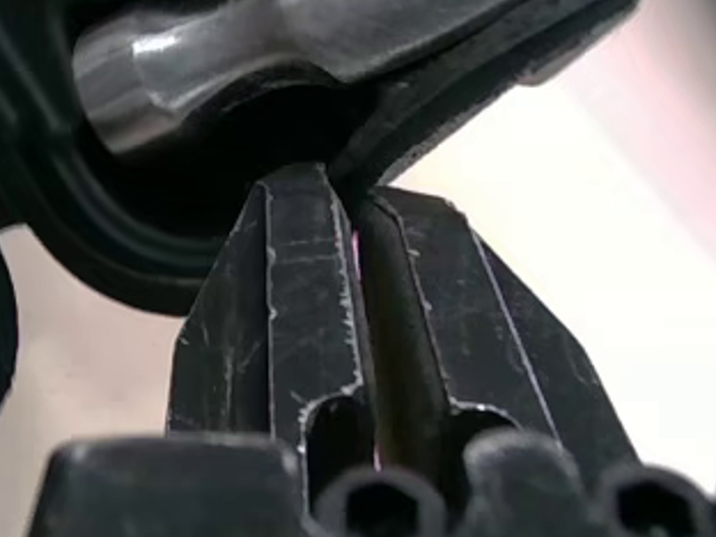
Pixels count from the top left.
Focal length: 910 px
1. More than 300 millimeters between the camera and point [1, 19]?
No
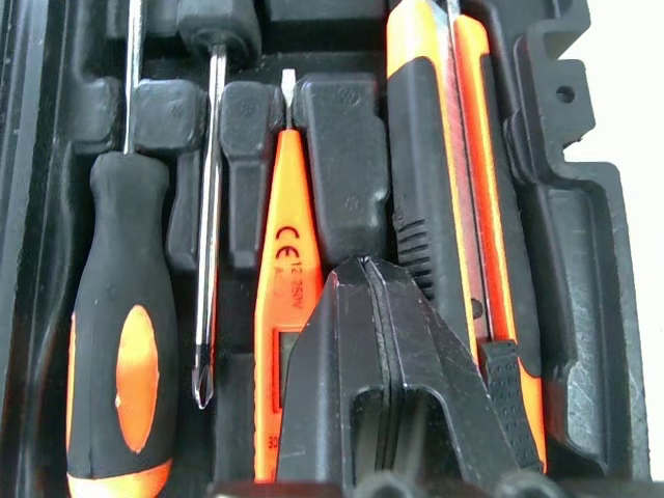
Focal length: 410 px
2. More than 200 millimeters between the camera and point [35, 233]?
No
